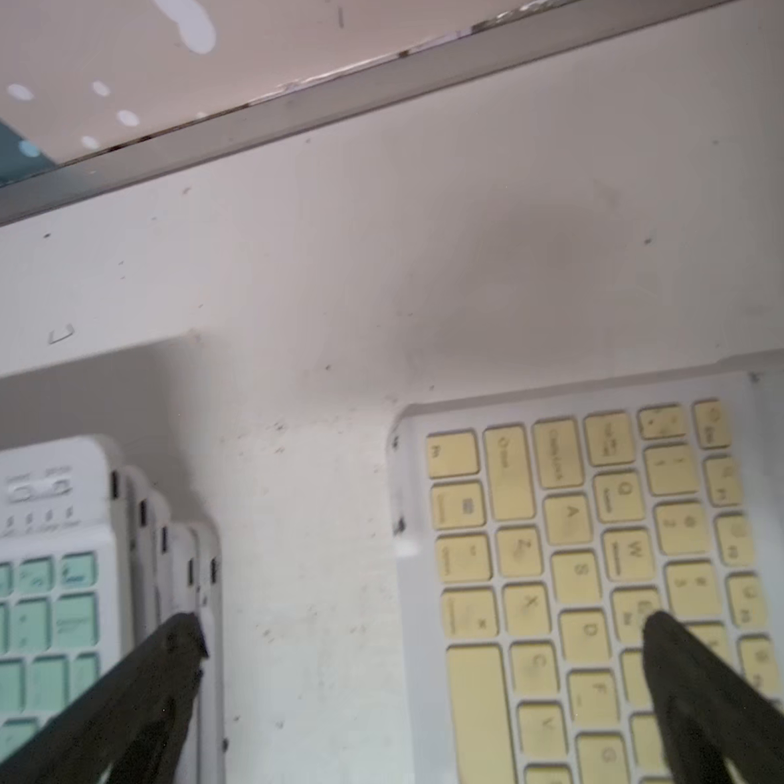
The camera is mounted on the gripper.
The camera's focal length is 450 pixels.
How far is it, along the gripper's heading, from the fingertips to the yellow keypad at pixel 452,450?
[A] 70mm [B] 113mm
[A] 70mm

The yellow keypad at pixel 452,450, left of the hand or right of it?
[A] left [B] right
[B] right

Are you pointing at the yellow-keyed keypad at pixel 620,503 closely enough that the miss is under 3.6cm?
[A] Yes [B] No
[B] No

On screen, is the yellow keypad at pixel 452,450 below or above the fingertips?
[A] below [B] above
[B] above

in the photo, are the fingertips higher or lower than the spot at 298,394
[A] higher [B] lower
[B] lower

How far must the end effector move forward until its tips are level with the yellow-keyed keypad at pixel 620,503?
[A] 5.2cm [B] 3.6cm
[A] 5.2cm

